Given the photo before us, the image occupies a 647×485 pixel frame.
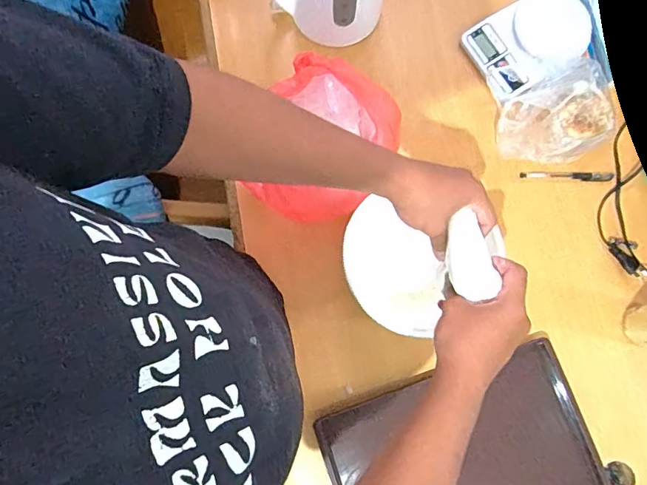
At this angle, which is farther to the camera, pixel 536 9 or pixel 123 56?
pixel 536 9

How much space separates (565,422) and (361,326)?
0.337 metres

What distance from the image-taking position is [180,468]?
0.751 feet

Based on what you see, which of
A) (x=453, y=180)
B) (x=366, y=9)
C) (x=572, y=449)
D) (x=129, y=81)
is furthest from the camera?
(x=366, y=9)

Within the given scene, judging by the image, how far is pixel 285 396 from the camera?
0.351 meters

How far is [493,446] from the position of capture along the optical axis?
0.684 metres

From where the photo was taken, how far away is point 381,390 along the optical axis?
0.669 metres

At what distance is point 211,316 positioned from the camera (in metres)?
0.295

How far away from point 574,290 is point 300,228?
0.439 metres

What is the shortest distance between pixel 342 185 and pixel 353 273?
0.692 feet

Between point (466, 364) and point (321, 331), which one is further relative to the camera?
point (321, 331)

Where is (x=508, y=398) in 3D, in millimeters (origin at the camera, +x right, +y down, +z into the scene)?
(282, 239, 696)

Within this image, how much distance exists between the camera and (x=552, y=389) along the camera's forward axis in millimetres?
695

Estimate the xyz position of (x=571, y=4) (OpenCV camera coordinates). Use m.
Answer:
(0.420, -0.403, 0.769)

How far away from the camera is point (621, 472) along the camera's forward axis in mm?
668

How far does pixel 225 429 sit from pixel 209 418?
0.044ft

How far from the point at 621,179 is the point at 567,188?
0.298ft

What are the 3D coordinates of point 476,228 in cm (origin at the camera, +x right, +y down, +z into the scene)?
(15.8, -1.5, 47.1)

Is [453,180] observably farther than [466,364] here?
Yes

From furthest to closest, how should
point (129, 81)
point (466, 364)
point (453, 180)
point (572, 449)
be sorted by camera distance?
1. point (572, 449)
2. point (453, 180)
3. point (466, 364)
4. point (129, 81)

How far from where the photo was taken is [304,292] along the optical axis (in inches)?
28.65

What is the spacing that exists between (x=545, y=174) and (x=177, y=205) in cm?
64.4

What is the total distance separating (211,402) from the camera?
272mm
